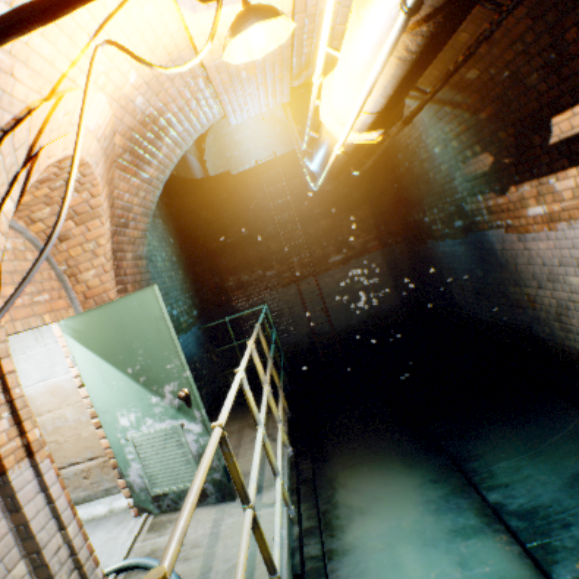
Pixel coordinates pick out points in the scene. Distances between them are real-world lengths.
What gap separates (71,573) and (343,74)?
343 centimetres

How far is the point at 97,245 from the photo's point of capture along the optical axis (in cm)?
445

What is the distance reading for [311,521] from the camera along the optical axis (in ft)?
16.3

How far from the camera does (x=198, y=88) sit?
16.4ft

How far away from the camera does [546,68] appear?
4.14m

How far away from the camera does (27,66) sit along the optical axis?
8.94 feet

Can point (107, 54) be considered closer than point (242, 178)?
Yes

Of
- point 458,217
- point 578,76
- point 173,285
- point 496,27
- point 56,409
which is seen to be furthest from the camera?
point 173,285

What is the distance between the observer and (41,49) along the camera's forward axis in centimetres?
276

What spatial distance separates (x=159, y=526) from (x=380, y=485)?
2.77 m

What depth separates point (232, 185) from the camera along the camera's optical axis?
35.4 feet

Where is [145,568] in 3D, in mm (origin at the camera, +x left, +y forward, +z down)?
(1133, 3342, 2210)

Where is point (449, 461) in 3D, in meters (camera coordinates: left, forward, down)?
(-1.89, 5.72, 2.09)

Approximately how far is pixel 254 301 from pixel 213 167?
16.1 m

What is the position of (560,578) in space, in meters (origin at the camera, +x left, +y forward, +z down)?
(-1.94, 3.43, 2.10)

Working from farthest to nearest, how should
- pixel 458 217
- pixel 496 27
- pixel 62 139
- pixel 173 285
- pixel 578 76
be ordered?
1. pixel 173 285
2. pixel 458 217
3. pixel 578 76
4. pixel 62 139
5. pixel 496 27

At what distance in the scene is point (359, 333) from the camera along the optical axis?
36.2ft

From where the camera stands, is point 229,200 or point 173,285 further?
point 229,200

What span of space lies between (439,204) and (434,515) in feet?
16.6

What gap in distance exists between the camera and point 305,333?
11049mm

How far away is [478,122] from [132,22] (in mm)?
3697

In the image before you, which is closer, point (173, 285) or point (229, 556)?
point (229, 556)

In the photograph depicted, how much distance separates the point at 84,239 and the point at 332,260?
23.5 ft
